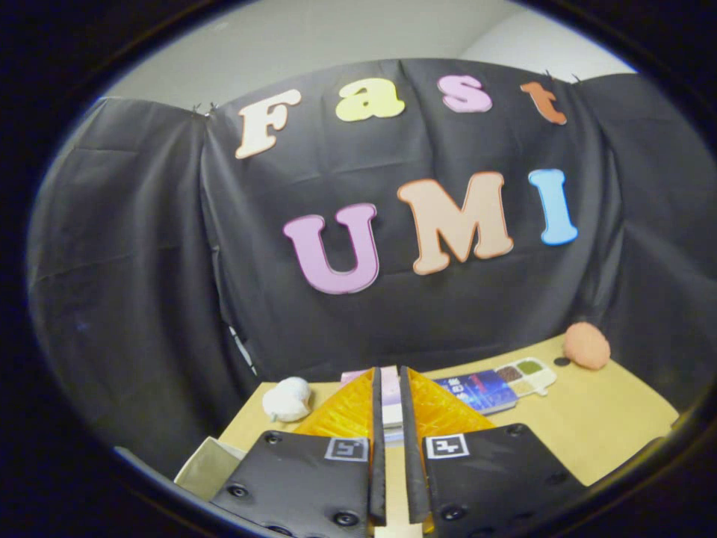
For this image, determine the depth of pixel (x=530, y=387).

About 45 centimeters

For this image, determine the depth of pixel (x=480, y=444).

About 5 centimeters

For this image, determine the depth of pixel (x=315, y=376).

About 89 centimeters

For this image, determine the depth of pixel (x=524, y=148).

About 65 centimeters

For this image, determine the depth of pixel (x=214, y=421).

About 58 centimeters

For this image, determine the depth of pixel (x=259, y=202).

About 81 centimeters

